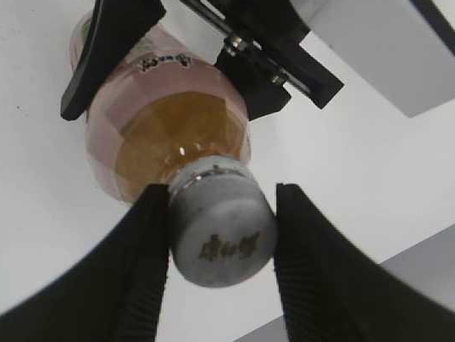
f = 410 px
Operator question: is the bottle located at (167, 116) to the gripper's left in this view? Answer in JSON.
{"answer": true}
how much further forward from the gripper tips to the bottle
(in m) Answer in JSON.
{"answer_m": 0.027}
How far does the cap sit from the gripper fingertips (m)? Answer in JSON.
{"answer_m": 0.014}
